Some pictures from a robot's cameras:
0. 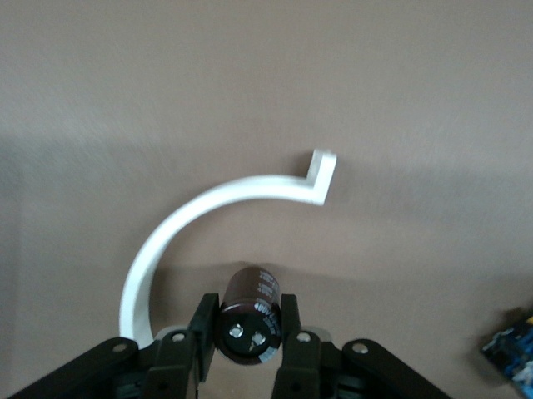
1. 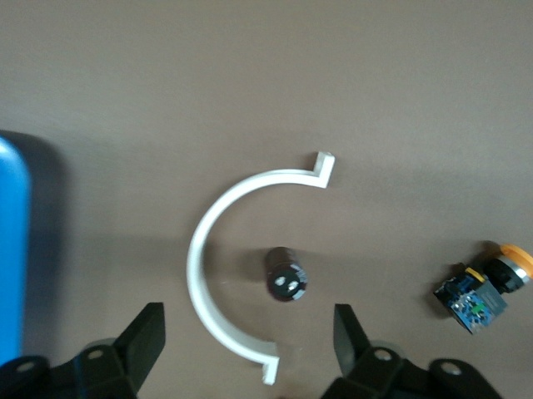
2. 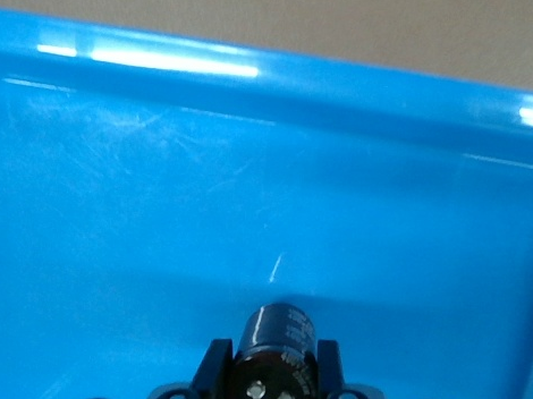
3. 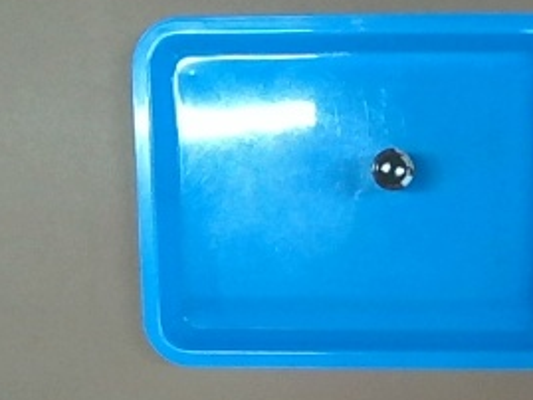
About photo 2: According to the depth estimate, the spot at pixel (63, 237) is twenty centimetres from the camera.
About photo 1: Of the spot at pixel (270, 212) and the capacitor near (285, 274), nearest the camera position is the capacitor near (285, 274).
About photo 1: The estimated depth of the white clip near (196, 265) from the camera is twenty-five centimetres.
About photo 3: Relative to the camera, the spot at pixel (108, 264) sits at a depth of sixty-five centimetres.
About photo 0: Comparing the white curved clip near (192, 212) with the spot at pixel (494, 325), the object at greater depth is the spot at pixel (494, 325).
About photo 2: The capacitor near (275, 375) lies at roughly fourteen centimetres from the camera.
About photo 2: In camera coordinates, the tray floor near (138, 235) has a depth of twenty centimetres.
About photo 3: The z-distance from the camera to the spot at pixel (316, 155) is sixty-one centimetres.
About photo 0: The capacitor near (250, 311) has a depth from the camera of fourteen centimetres.
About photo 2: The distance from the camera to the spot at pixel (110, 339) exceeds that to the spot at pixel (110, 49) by six centimetres.
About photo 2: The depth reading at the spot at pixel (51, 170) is twenty centimetres.
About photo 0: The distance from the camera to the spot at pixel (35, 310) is nineteen centimetres.
